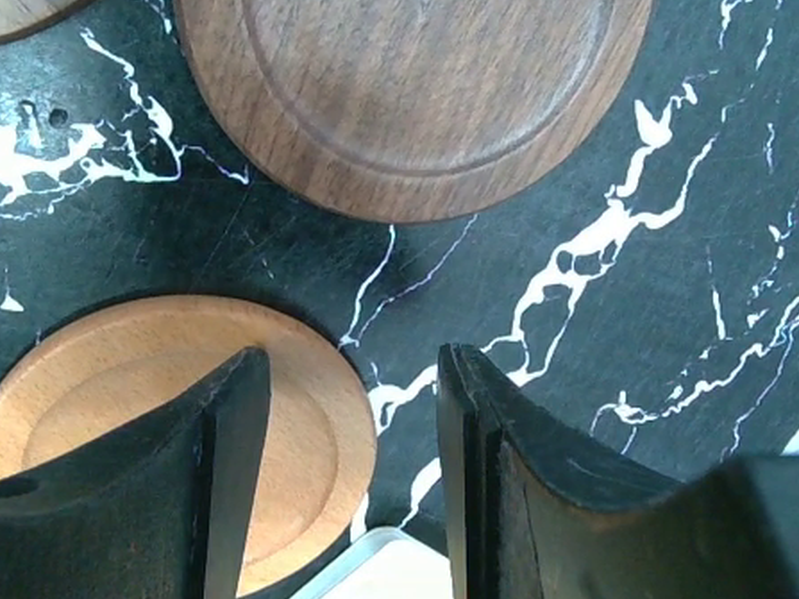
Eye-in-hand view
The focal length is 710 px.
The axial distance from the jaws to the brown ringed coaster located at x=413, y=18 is 3.4 centimetres.
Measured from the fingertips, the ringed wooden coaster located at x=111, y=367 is 4.9 centimetres away.
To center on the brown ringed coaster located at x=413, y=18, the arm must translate right.
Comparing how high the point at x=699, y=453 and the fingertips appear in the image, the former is lower.
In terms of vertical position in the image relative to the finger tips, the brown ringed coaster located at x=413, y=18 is further up.
